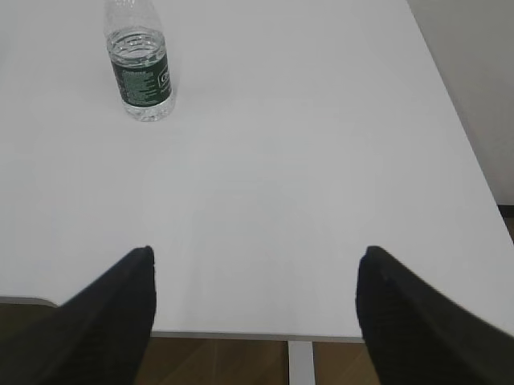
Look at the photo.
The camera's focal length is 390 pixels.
Gripper shoves the label located at x=145, y=87 sideways, camera view: which way does it go, left or right? Format: JSON
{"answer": "left"}
Would turning the camera left reduce the error in centring the label located at x=145, y=87? Format: JSON
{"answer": "yes"}
